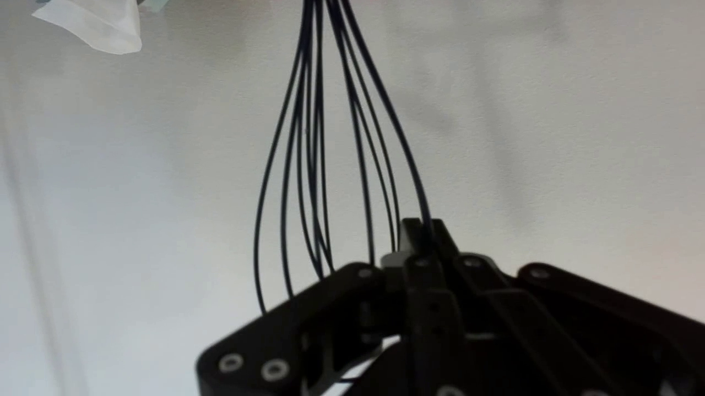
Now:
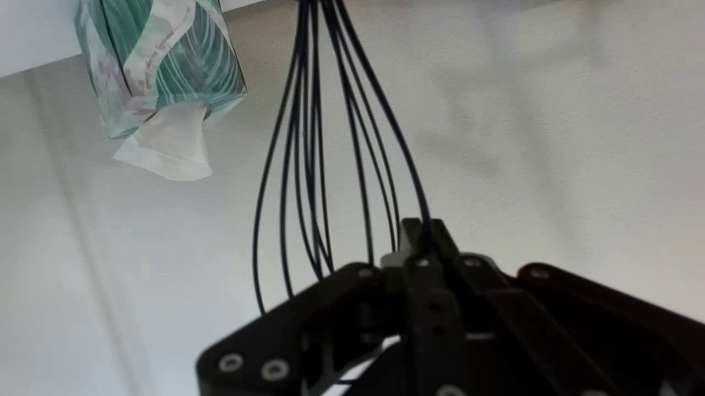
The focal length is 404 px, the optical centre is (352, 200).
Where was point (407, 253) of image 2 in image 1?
on the gripper
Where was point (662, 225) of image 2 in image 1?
[603, 202]
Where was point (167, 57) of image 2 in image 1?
out of view
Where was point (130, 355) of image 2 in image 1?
[49, 282]
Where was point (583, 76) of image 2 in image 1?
[541, 48]
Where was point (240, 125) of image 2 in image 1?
[195, 50]
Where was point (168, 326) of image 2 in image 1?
[94, 255]
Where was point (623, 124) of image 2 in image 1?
[575, 100]
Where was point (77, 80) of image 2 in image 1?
out of view
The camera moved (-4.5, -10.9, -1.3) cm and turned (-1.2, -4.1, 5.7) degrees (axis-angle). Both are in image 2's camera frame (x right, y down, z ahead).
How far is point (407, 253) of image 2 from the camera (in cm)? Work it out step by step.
In image 1: it moves with the camera, so can't triangulate
Depth by eye ≈ 14.6 cm
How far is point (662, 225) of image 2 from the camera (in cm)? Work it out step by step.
In image 1: (603, 202)
Lens distortion: small
Without the rotation = (603, 202) rotated by (1.2, 4.1, -5.7) degrees = (644, 166)
Disparity in y = 166 - 225 = -59 px
Pixels from centre = 166 - 200 = -34 px
Depth = (focal length * move down - pixels from centre * move ahead) / disparity = (404 * (-10.9) - (-34) * (-1.3)) / (-59) = (-4403.6 - 44.2) / (-59) = -4447.8 / (-59) = 75.4 cm
